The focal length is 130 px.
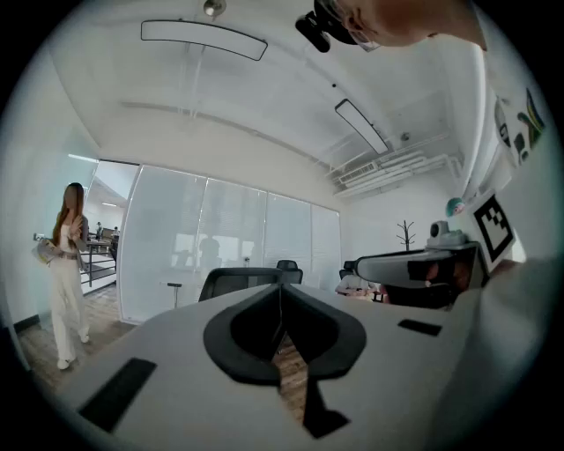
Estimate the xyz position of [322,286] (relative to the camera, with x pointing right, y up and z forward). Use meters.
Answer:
(0.949, -1.501, 2.896)

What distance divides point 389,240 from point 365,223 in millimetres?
792

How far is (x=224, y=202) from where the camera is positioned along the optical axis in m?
2.07

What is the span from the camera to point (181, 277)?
5.039ft

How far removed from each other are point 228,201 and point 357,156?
2.85 m

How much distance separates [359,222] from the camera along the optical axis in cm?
334.1

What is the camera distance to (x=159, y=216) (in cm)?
150.7

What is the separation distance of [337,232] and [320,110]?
2.91 meters

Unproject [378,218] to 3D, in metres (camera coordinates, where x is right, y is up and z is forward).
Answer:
(2.443, 0.115, 2.933)

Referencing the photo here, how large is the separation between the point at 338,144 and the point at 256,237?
263.2cm

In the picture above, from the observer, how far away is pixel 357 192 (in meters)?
3.25

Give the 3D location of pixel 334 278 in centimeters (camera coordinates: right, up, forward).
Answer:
(136.1, -144.0, 316.8)

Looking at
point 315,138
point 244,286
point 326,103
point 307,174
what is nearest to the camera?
point 244,286

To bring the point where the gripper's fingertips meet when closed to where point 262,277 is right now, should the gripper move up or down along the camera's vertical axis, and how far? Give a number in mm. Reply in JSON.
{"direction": "down", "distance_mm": 165}

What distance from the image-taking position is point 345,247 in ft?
11.49

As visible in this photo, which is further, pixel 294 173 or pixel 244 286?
pixel 294 173

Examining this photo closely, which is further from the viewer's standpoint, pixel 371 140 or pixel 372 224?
pixel 372 224

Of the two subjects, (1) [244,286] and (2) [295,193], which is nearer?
(1) [244,286]

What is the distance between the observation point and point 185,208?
5.670 feet

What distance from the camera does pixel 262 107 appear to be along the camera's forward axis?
177.4cm

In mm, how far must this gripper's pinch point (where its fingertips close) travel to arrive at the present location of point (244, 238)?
2148

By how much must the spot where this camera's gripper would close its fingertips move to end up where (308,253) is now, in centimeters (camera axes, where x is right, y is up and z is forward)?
(58.2, -60.2, 272.7)

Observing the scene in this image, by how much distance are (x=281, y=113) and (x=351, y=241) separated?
343.1 cm

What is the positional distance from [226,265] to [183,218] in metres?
0.97

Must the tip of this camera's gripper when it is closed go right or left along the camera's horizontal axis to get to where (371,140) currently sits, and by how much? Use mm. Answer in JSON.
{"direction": "right", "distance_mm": 1444}

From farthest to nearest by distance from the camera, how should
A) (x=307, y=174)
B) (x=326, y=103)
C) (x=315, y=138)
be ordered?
1. (x=307, y=174)
2. (x=315, y=138)
3. (x=326, y=103)

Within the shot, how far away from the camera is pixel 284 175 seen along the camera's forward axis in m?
2.83
